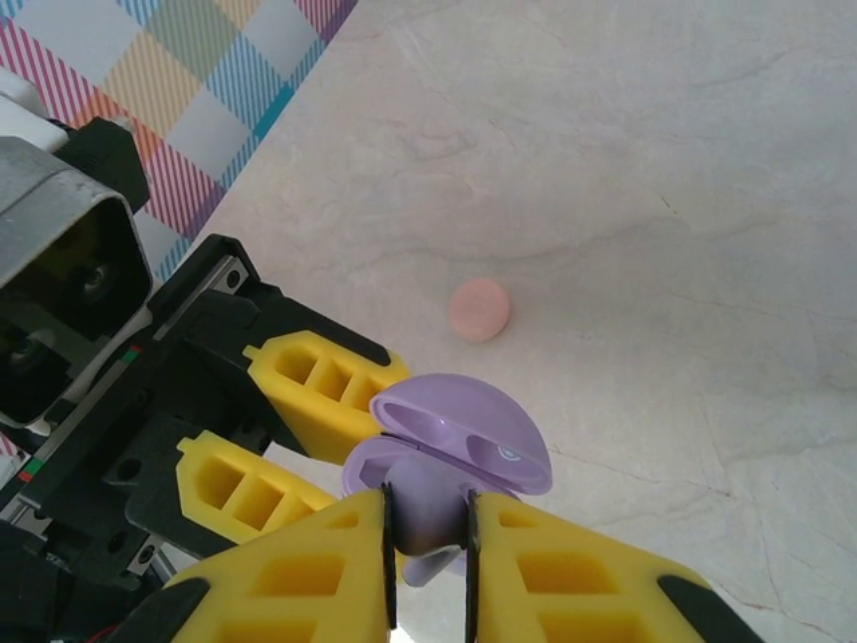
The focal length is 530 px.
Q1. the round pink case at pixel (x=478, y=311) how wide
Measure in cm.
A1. Best guess: 4.8 cm.

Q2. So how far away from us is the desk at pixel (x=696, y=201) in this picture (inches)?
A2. I'd say 14.4 in.

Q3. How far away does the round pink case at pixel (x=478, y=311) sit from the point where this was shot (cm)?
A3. That's 39.0 cm.

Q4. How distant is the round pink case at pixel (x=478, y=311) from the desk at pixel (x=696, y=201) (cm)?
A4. Approximately 17.0 cm.

